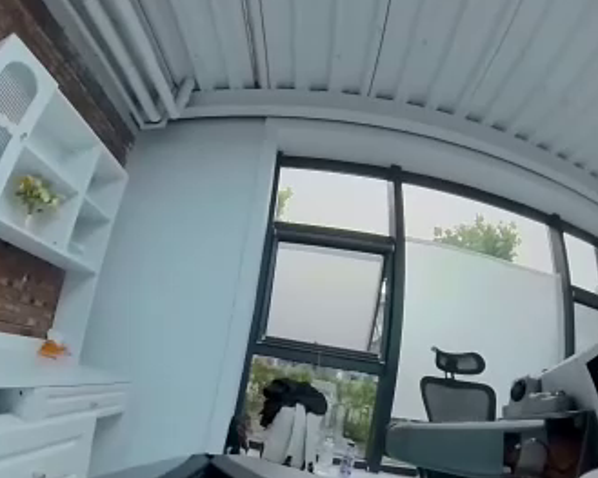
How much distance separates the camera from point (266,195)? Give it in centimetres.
184.9
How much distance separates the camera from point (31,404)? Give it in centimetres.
41.4
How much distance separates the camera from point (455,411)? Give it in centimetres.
125.7
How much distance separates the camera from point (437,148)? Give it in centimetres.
218.2
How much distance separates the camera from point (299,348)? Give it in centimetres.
167.7
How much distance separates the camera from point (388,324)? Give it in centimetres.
183.2
